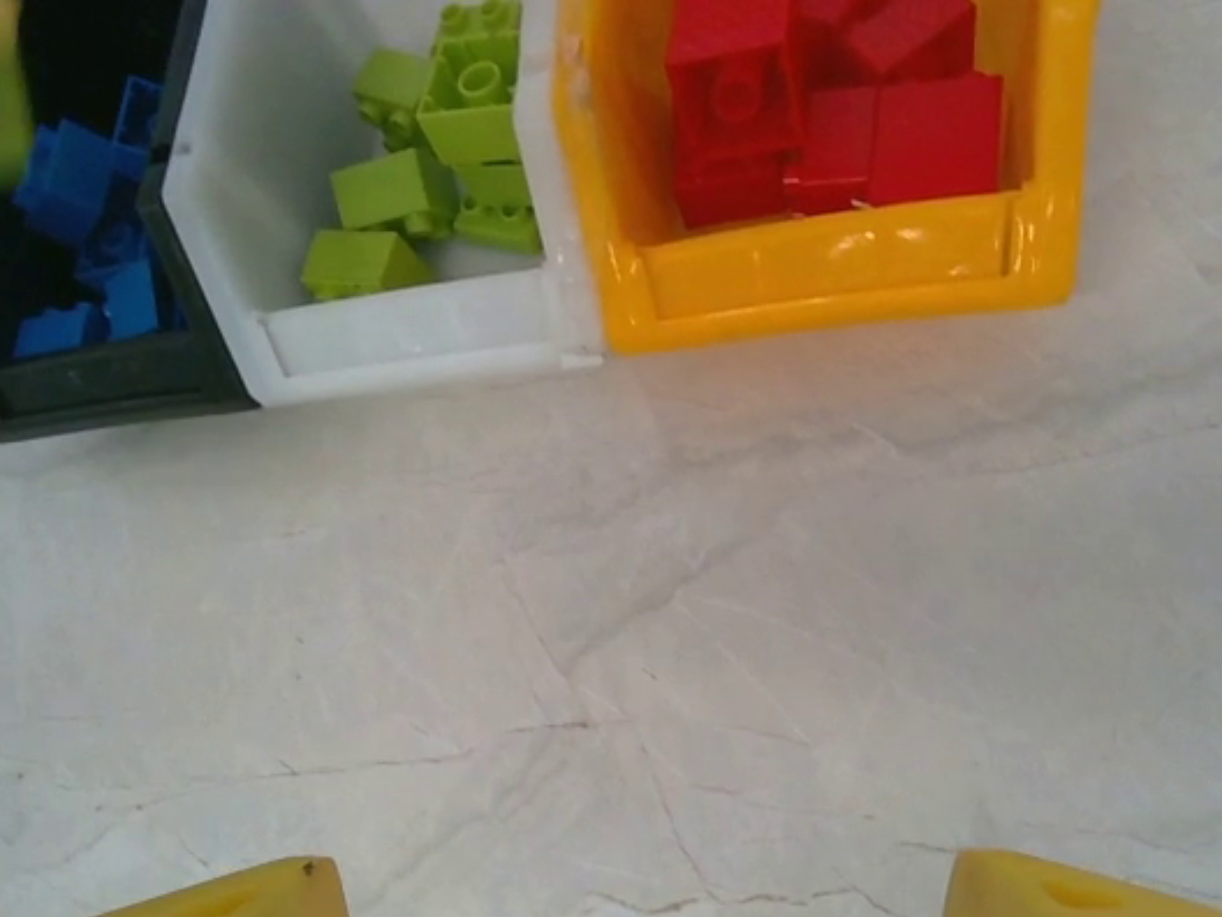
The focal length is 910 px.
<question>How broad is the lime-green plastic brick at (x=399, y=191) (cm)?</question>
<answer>~2.3 cm</answer>
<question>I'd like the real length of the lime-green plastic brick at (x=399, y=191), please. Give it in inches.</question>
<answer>~1.6 in</answer>
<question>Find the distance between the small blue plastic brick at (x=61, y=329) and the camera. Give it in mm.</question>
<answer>~325 mm</answer>
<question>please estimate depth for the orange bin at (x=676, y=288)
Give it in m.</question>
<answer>~0.238 m</answer>
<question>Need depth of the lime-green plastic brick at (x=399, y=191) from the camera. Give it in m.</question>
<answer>~0.293 m</answer>
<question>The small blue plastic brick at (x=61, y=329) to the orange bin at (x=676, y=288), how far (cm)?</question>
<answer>~23.5 cm</answer>
